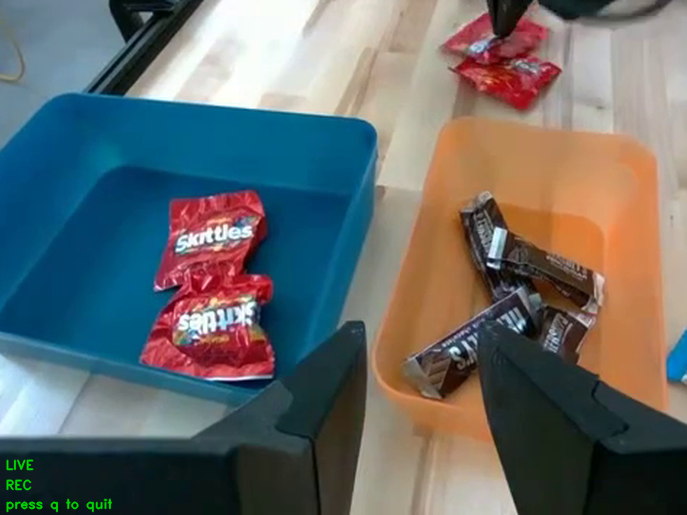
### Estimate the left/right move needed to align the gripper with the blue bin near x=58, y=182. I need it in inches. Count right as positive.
-10.2

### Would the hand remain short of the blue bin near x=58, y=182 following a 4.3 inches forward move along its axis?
Yes.

